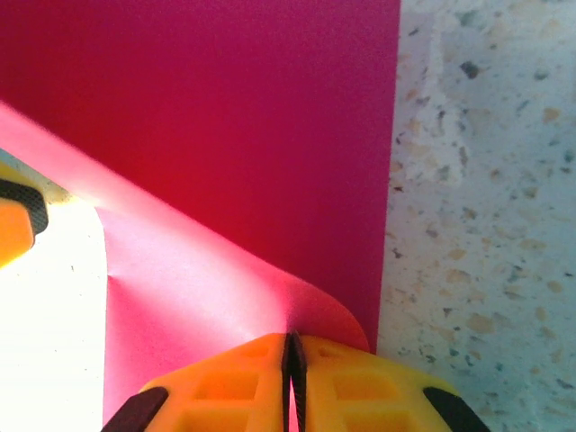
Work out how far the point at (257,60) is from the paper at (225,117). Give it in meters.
0.014
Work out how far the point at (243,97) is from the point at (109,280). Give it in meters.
0.091
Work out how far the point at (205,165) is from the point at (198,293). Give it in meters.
0.041
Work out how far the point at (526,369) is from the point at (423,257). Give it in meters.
0.028
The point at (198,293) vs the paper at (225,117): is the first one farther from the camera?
yes
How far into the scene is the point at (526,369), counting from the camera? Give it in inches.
2.5
